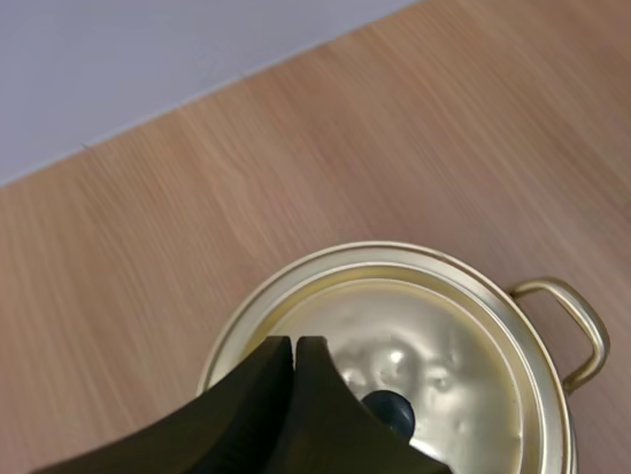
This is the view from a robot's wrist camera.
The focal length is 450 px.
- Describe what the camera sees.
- A gold-coloured metal pot with its lid on sits on a wood-grain surface, with a looped handle visible on its right side. Dark gripper fingers reach in from the bottom edge near the black knob on the lid. A plain pale grey area fills the upper left corner.
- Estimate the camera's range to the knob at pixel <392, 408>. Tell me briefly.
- The depth is 191 millimetres.
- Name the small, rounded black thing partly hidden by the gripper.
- It is the knob of a pot lid.
